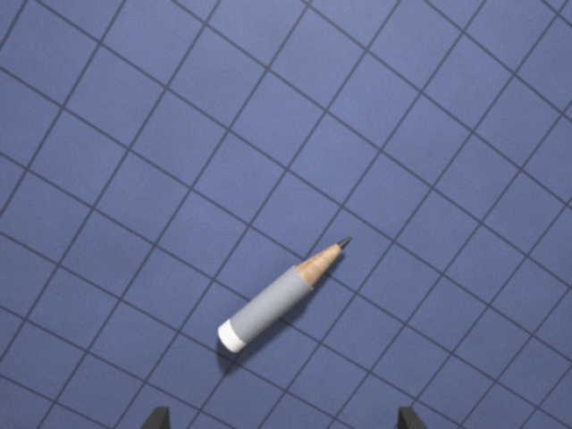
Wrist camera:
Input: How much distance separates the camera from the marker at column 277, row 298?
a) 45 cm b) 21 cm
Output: b
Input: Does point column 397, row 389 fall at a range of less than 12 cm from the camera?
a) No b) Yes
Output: a
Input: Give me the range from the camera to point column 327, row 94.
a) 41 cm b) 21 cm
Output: b
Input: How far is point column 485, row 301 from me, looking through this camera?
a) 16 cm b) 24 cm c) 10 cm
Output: b
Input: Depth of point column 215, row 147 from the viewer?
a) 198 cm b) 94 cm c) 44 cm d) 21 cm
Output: d
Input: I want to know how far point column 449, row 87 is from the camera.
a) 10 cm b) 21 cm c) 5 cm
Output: b
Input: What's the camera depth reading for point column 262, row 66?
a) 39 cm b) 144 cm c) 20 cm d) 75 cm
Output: c
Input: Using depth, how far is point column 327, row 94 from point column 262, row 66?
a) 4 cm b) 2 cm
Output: a
